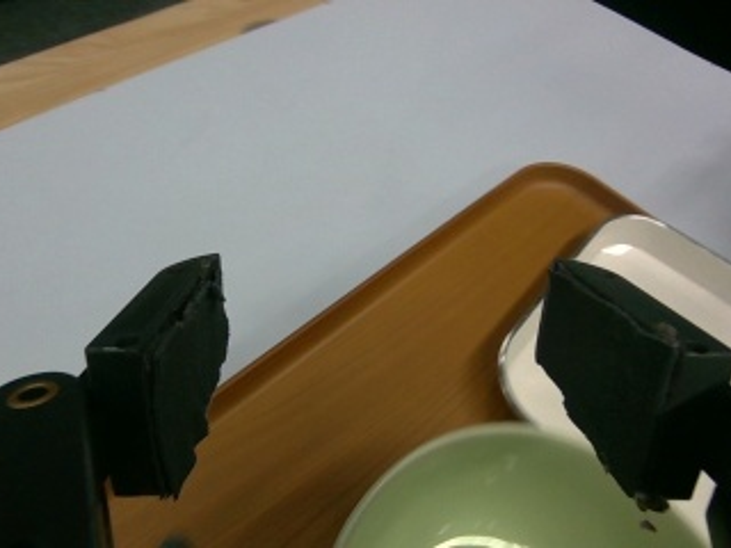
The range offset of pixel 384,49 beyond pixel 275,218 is 10 cm.
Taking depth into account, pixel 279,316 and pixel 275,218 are 6 cm apart.
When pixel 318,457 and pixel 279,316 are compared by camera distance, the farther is pixel 279,316.
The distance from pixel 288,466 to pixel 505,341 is 12 cm.
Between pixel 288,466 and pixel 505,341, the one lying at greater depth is pixel 505,341.
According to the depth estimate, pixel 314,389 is 22 cm from the camera.
